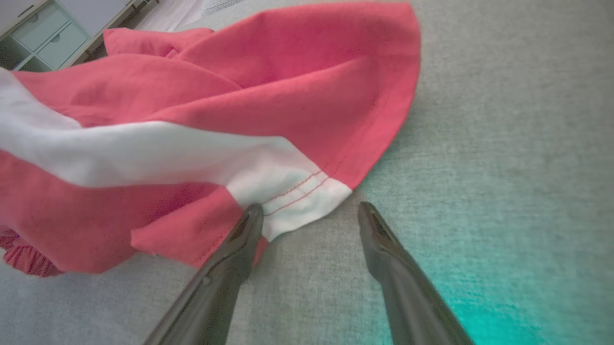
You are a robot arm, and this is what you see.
* **sensor-to-stitched white hem @ (292, 191) distance:** 10.5 cm
* **the stitched white hem @ (292, 191) ↔ the surface at (164, 133) distance:** 5.4 cm
* **depth to the surface at (164, 133):** 8.4 cm
* **camera-to-surface at (306, 251) distance:** 9.8 cm
* **closer to viewer the surface at (81, 37) vs the surface at (411, 72):** The surface at (411, 72)
* **distance from camera to the surface at (524, 110):** 9.0 cm
